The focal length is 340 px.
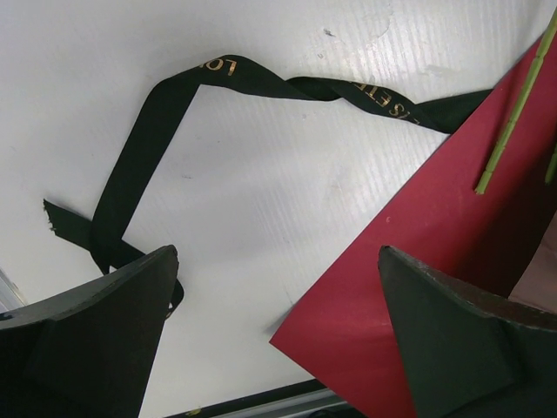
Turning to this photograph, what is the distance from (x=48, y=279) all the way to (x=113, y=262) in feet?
0.21

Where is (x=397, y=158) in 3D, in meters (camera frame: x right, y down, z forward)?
(0.080, -0.038, 0.234)

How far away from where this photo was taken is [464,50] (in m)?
0.21

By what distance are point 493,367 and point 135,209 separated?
235mm

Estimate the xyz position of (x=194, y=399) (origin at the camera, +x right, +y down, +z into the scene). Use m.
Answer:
(-0.084, 0.180, 0.329)

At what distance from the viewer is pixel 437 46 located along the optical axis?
0.676 ft

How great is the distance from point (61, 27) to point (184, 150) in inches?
3.89

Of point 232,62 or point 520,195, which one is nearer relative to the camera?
point 232,62

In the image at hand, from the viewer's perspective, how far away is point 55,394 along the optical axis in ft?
0.23

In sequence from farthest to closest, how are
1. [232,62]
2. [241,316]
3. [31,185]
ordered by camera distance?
[241,316] → [31,185] → [232,62]

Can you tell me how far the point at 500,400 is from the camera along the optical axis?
0.228ft

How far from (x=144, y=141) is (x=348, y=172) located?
0.460 feet

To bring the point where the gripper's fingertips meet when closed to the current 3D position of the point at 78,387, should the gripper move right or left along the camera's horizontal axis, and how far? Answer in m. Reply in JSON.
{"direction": "left", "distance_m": 0.045}

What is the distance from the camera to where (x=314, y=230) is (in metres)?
0.26

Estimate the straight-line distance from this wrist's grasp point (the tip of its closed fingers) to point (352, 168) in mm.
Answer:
112

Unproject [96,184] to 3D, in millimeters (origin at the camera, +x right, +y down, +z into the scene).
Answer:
(-130, -21, 240)

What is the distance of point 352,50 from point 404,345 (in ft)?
0.56

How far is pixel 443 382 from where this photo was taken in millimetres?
90

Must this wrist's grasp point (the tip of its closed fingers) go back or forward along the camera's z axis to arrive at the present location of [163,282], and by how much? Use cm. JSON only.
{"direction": "back", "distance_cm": 1.8}

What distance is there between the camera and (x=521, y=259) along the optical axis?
0.873 ft

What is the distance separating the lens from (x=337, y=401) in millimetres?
333

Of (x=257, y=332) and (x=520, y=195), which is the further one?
(x=257, y=332)

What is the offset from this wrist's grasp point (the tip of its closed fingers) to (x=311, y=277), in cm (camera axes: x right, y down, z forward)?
(2.6, 3.3, 12.3)

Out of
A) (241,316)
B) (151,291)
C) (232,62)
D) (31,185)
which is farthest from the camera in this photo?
(241,316)

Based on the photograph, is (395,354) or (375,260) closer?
(375,260)

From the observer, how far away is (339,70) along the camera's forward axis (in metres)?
0.21

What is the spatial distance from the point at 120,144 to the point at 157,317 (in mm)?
147
